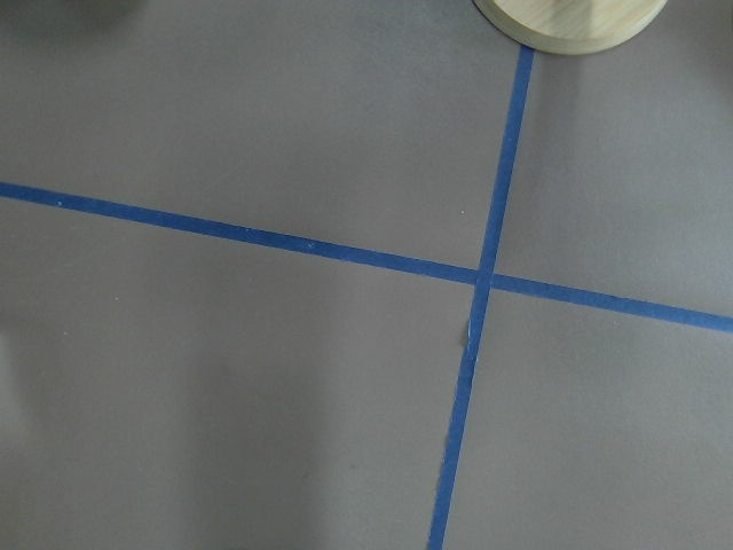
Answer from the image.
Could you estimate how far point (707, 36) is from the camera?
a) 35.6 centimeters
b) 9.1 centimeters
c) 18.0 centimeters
a
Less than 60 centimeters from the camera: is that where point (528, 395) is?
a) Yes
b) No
a
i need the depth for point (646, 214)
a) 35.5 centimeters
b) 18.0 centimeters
a
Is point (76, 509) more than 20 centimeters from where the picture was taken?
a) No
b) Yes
b
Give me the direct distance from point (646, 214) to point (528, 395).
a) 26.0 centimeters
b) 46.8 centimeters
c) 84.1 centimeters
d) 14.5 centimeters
d
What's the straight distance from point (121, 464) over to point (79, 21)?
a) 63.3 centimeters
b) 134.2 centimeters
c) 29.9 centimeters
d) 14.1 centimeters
c
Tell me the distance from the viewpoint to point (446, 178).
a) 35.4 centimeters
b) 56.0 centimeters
a
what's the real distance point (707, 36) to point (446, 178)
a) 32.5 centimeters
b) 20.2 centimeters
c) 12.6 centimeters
b
